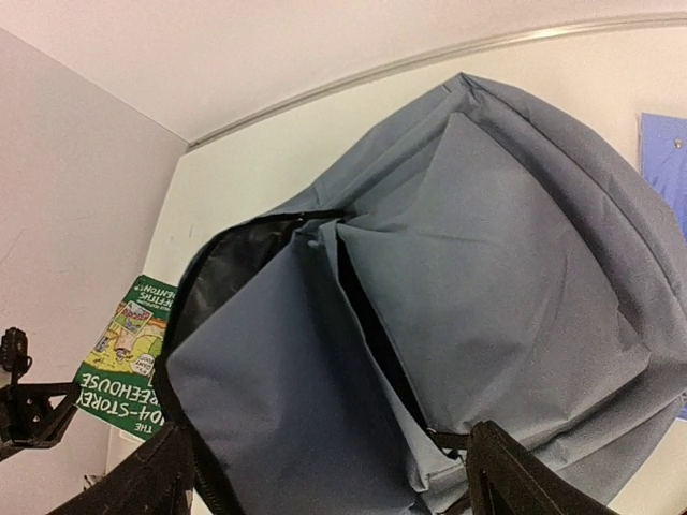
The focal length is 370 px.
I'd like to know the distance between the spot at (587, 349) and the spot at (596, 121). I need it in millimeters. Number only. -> 215
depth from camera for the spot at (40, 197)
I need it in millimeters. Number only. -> 507
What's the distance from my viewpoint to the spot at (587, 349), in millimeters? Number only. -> 175
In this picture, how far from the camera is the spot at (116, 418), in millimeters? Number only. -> 299
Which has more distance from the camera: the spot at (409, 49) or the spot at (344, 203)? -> spot at (409, 49)
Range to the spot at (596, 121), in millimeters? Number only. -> 261
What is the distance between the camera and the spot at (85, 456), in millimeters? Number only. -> 532
